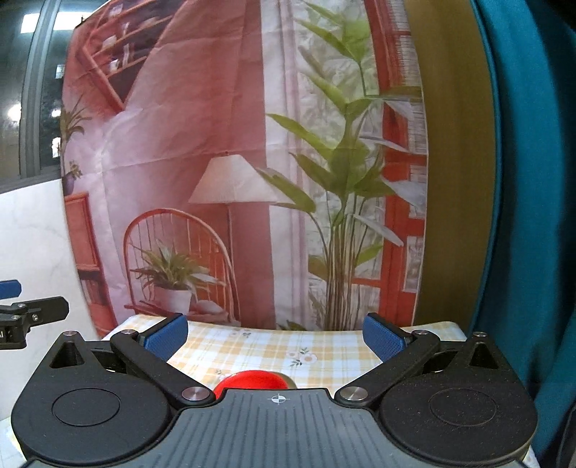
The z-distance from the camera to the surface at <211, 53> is 23 in.
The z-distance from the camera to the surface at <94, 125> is 28 in.
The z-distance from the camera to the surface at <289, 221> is 26 in.
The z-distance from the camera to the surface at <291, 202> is 26 in.
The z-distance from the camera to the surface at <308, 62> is 21 in.
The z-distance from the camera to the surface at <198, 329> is 27 in.
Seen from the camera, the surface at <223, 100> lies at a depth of 24 in.
